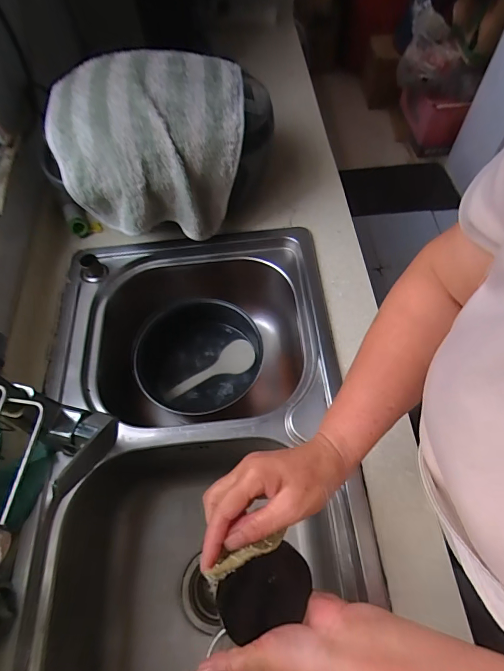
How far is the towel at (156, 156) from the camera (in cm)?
56.1
